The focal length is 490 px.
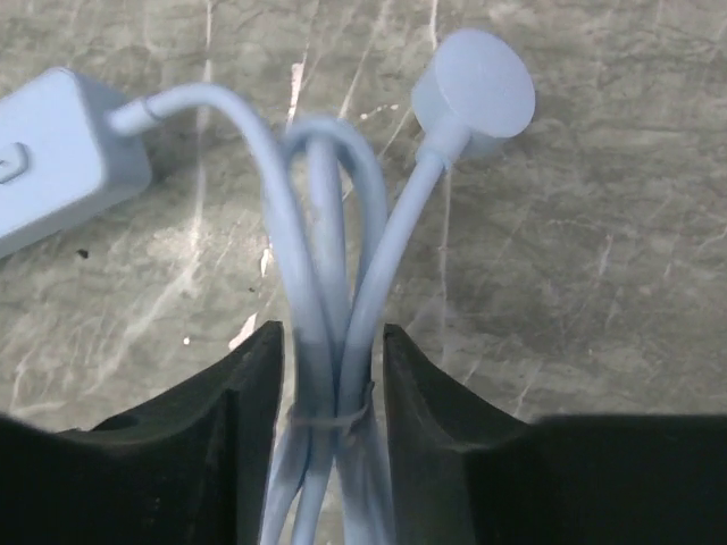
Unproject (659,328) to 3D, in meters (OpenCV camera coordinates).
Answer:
(0.120, 0.023, 0.201)

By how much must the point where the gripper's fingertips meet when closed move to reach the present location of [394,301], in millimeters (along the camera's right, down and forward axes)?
(23, -6, 63)

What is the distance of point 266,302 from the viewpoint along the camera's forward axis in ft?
0.71

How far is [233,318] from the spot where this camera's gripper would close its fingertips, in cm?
8.5

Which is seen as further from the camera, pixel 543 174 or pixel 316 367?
pixel 543 174

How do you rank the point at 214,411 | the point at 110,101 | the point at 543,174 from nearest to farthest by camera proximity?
the point at 214,411, the point at 110,101, the point at 543,174

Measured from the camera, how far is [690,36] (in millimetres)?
193

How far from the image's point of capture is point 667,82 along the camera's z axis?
195 millimetres

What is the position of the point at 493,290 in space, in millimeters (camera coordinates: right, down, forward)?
(54, 7, 207)

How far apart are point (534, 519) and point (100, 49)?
0.25 metres

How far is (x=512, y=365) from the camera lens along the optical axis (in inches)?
8.20

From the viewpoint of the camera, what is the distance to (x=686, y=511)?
3.0 cm

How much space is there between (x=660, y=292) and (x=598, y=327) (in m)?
0.03

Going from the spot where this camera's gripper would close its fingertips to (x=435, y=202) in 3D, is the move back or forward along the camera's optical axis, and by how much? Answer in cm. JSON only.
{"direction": "forward", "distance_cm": 5.8}

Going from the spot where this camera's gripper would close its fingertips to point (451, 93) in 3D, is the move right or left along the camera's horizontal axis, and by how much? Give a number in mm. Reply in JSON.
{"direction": "right", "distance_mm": 37}

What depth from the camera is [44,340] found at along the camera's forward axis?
0.752 ft

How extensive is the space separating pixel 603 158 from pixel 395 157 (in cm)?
8.3

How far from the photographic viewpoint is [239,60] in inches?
8.31

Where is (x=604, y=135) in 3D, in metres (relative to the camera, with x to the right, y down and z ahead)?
(0.096, -0.055, 0.198)

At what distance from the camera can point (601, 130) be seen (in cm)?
19.8

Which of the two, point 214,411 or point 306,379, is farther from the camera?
point 306,379

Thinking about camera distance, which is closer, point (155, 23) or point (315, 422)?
point (315, 422)

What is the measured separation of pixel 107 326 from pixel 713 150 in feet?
0.88

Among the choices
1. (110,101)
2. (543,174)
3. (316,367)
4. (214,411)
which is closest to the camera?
(214,411)

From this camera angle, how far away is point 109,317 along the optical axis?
225mm

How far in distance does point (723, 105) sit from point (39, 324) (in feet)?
1.02

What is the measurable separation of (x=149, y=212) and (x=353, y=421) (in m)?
0.14
